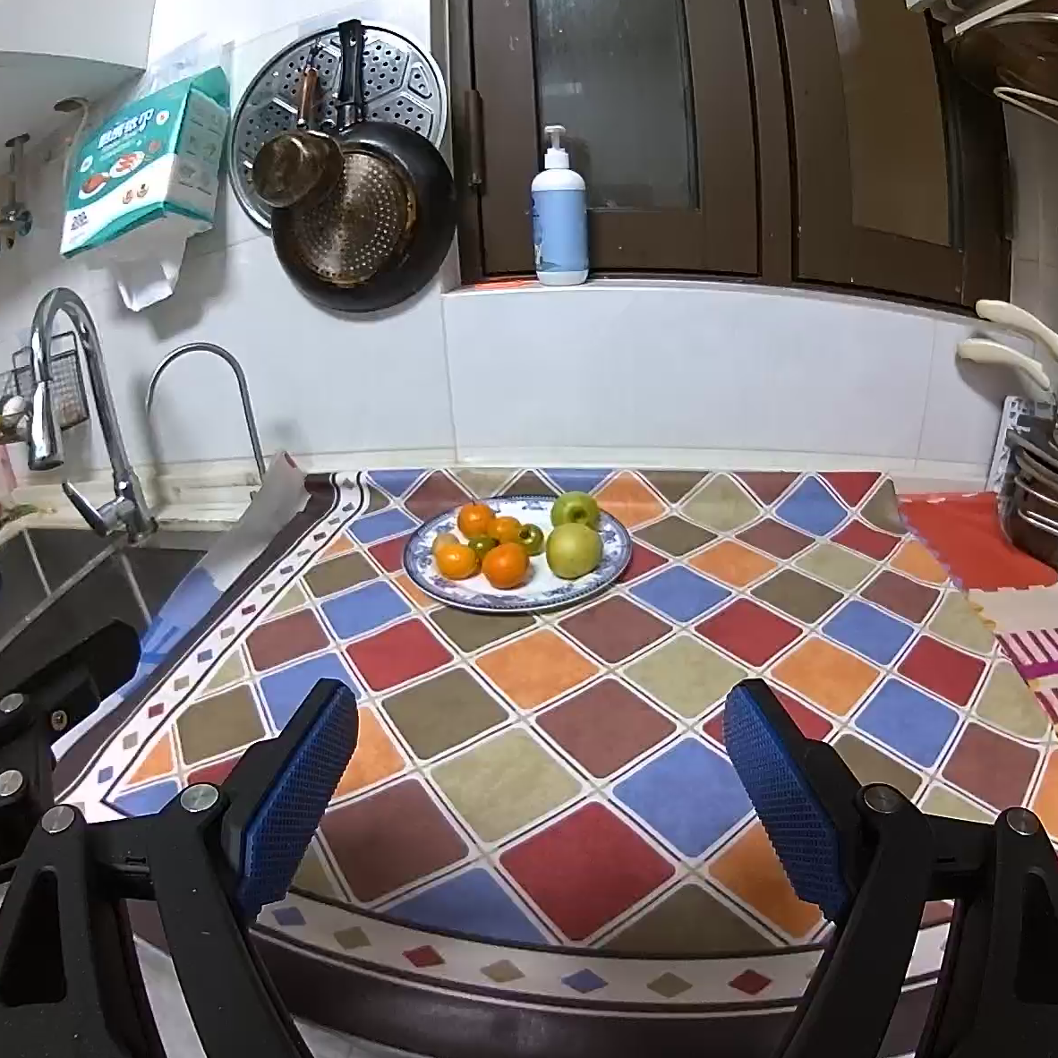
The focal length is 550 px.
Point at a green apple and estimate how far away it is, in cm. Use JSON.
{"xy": [575, 550], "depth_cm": 47.8}
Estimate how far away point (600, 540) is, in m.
0.497
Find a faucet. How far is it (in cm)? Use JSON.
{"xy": [127, 514], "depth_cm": 62.7}
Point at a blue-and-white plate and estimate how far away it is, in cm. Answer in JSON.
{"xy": [544, 591], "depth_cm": 47.0}
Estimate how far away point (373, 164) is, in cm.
46.2
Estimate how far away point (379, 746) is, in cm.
32.6
